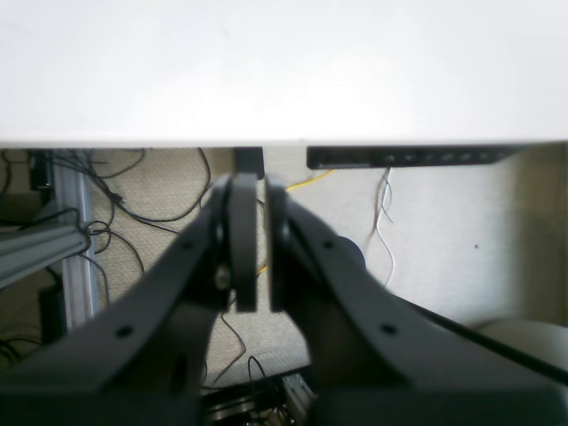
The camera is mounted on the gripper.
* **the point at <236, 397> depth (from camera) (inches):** 36.4
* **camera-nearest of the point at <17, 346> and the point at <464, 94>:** point at <464, 94>
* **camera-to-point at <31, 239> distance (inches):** 19.3
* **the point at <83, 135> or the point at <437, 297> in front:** point at <83, 135>
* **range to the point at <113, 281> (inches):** 32.8
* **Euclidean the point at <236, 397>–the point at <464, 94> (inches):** 38.6
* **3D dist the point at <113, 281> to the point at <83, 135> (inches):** 32.8
